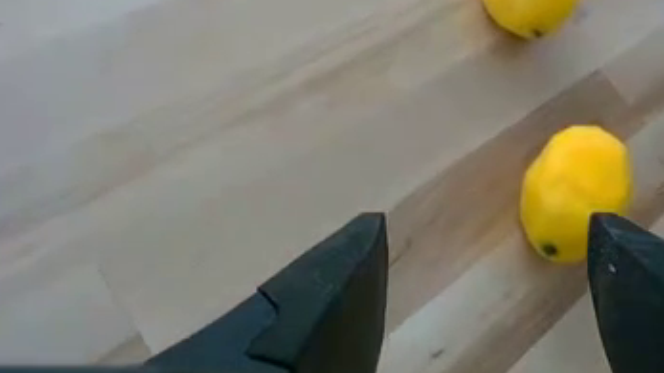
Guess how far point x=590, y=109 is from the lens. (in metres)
0.330 metres
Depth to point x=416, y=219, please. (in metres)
0.280 metres
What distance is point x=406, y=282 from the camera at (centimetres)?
26.8 centimetres
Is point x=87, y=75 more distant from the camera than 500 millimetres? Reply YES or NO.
NO
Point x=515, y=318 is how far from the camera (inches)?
10.8 inches
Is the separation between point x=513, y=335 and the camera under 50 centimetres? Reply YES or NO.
YES
